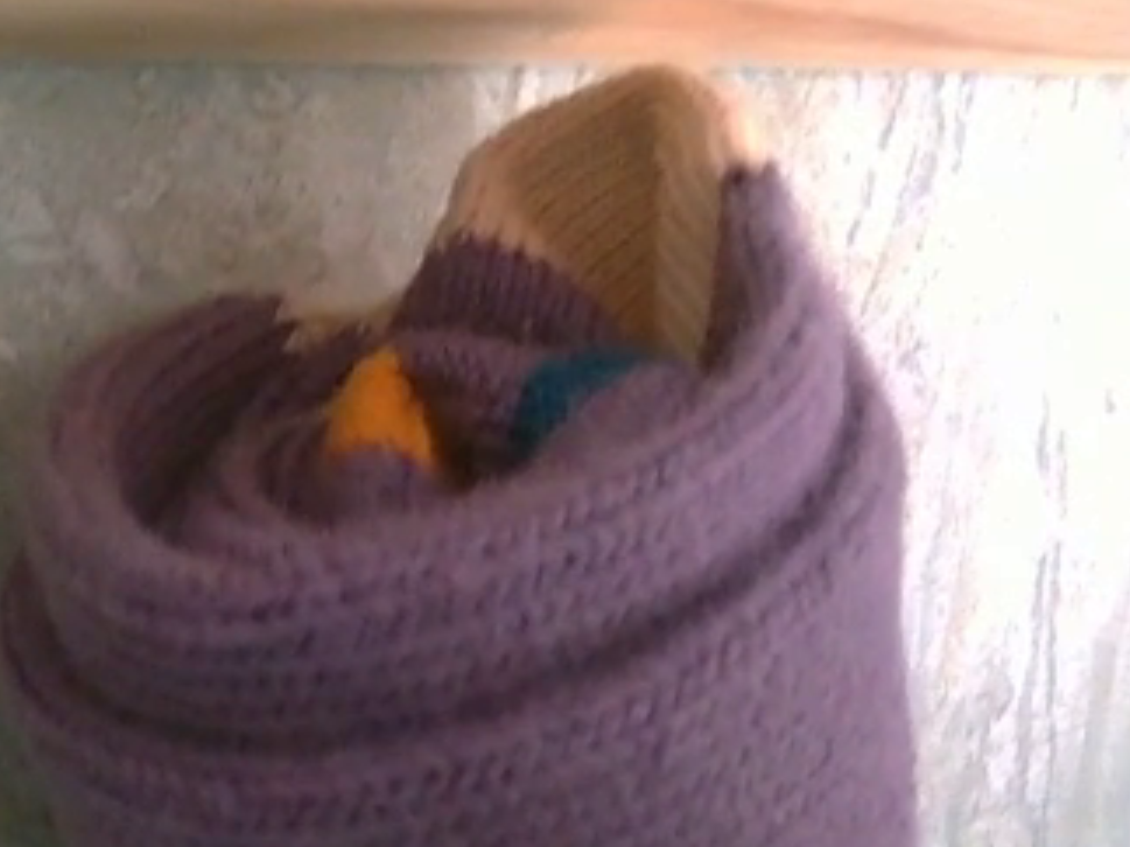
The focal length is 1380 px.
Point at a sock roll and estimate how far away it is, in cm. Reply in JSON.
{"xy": [470, 621], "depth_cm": 7.2}
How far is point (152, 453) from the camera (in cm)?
9.3
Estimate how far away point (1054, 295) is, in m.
0.264
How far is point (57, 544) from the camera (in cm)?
8.0
